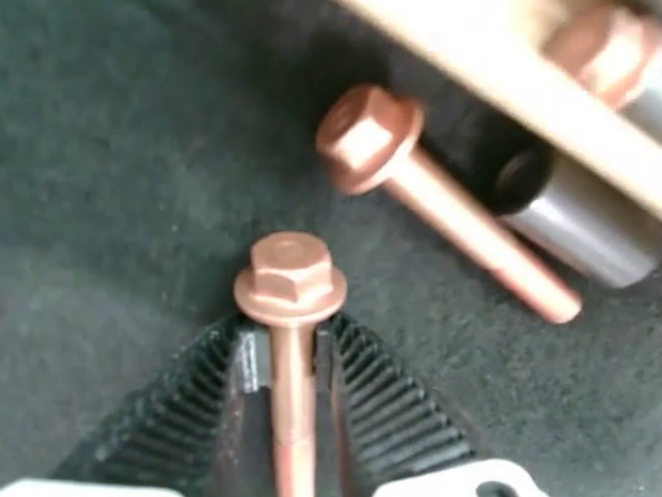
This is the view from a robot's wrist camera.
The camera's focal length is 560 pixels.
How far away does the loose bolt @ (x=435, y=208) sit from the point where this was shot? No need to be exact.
About 11 centimeters from the camera.
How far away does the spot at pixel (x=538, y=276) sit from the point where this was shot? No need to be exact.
About 13 centimeters from the camera.
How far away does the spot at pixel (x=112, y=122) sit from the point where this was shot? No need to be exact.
About 11 centimeters from the camera.
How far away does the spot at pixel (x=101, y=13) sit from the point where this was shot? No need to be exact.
About 10 centimeters from the camera.
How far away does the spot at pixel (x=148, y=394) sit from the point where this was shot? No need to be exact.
About 9 centimeters from the camera.
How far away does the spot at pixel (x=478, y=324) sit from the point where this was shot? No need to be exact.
About 14 centimeters from the camera.
